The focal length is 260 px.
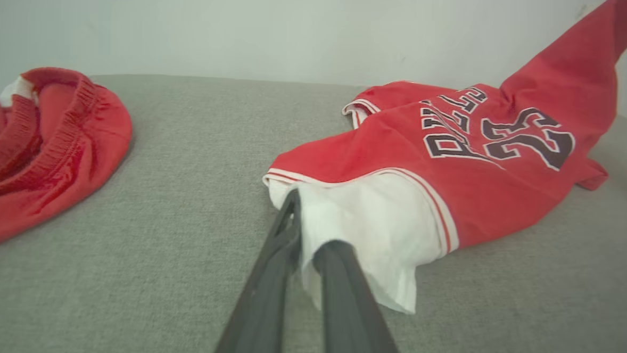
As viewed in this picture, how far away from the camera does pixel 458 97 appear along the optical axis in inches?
11.86

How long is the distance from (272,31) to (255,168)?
36.8cm

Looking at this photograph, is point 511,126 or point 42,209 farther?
point 511,126

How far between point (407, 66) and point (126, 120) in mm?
522

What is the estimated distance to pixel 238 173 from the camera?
21.6 centimetres

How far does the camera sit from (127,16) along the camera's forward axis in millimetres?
435

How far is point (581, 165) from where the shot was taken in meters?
0.251

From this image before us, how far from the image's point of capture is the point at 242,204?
0.194m

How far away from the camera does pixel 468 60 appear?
0.559m

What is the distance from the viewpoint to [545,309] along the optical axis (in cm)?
16.8

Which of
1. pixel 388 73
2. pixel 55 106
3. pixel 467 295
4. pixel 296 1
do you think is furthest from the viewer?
pixel 388 73

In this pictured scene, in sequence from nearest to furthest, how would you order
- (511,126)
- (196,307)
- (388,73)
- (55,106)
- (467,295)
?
1. (196,307)
2. (467,295)
3. (55,106)
4. (511,126)
5. (388,73)

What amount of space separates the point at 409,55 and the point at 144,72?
53.1 centimetres

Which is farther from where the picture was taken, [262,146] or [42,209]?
[262,146]

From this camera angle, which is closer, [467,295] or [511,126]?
[467,295]

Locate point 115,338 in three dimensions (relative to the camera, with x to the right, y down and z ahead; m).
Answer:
(-0.108, 0.088, 0.126)

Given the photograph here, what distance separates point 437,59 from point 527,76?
26.8 cm

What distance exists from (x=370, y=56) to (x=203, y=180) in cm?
45.5

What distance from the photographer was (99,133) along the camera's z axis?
0.207 meters

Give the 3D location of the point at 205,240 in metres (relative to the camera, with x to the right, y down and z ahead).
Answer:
(-0.074, 0.044, 0.170)

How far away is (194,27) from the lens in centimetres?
46.1

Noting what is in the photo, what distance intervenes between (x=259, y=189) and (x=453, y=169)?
0.155 meters

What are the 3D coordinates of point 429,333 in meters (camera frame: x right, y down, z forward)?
(0.070, 0.094, 0.149)
